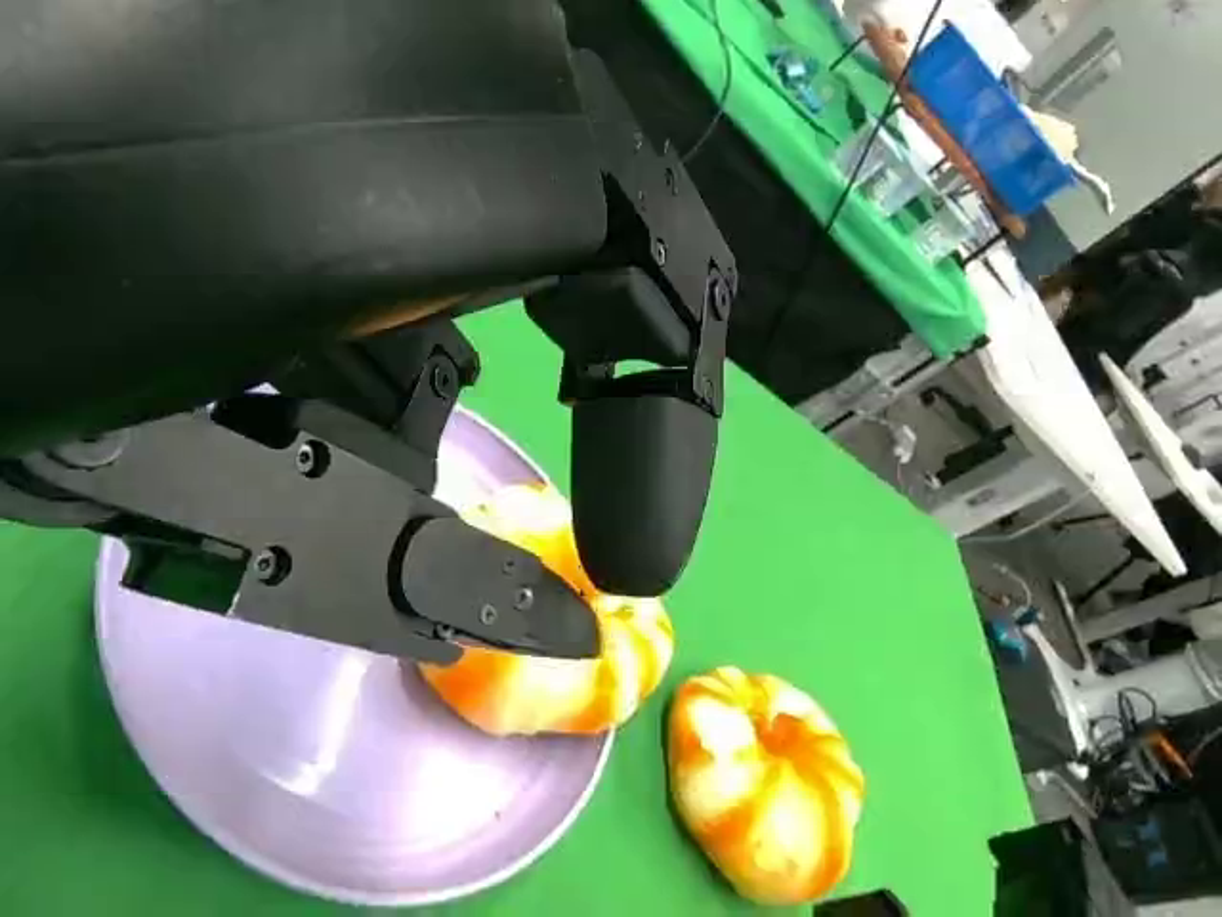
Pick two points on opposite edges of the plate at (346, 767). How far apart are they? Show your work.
Actual span ≈ 14.7 cm
Edges: (106, 675), (547, 848)
Apparent span = √((547 - 106)² + (848 - 675)²) = 474 px
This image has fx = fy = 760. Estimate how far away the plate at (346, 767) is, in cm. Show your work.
Distance from the camera = focal length × actual span / apparent span = 760 × 14.7 / 474 = 23.6 cm
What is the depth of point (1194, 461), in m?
2.42
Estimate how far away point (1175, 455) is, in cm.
220.6
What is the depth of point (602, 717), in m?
0.27
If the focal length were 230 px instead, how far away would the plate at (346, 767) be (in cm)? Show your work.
Distance from the camera = focal length × actual span / apparent span = 230 × 14.7 / 474 = 7.1 cm
